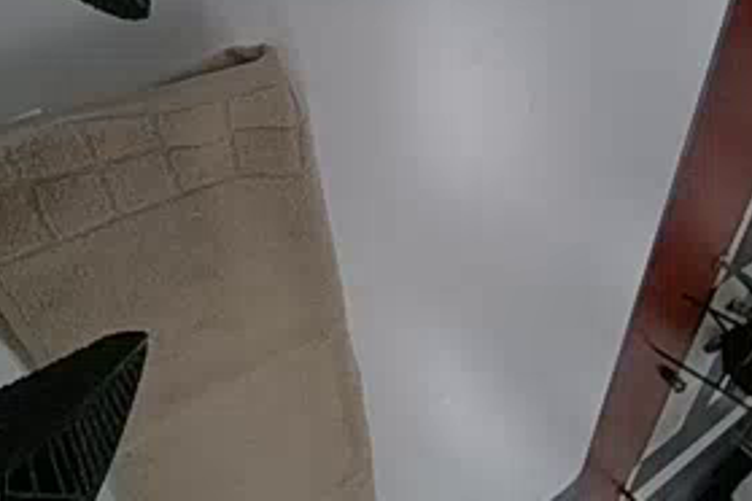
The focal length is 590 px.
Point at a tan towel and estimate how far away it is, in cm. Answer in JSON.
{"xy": [125, 214], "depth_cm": 27.0}
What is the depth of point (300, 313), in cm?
37.0
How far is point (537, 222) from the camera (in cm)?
47.7
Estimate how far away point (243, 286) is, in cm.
33.2
